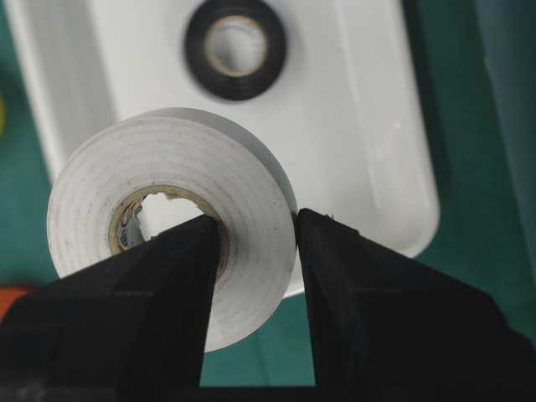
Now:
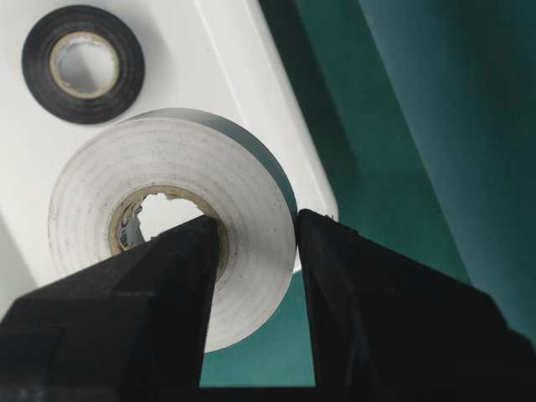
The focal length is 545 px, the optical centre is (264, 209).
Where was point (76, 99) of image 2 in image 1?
[222, 75]
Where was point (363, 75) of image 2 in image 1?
[471, 97]
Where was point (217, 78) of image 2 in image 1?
[342, 78]
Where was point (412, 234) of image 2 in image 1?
[492, 251]
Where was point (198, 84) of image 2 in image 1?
[325, 80]
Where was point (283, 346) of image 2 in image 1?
hidden
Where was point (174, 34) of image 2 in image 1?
[312, 32]
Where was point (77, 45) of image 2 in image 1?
[227, 28]
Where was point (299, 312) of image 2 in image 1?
hidden
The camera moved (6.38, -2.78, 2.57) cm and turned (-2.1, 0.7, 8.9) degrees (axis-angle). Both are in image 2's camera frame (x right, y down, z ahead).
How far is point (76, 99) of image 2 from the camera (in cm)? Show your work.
In image 1: (222, 75)
Lens distortion: small
With the camera's turn undone = (222, 75) rotated by (2.1, -0.7, -8.9) degrees = (193, 62)
Parallax in x = 193 - 76 = 117 px
Pixels from centre = 193 - 264 = -71 px
Depth = (focal length * move right - pixels from centre * move ahead) / parallax = (545 * 6.38 - (-71) * 2.57) / 117 = (3477.1 - (-182.47)) / 117 = 3659.57 / 117 = 31.3 cm
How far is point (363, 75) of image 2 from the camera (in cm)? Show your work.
In image 1: (471, 97)
Lens distortion: small
With the camera's turn undone = (471, 97) rotated by (2.1, -0.7, -8.9) degrees = (444, 46)
Parallax in x = 444 - 363 = 81 px
Pixels from centre = 444 - 264 = 180 px
Depth = (focal length * move right - pixels from centre * move ahead) / parallax = (545 * 6.38 - 180 * 2.57) / 81 = (3477.1 - 462.6) / 81 = 3014.5 / 81 = 37.2 cm
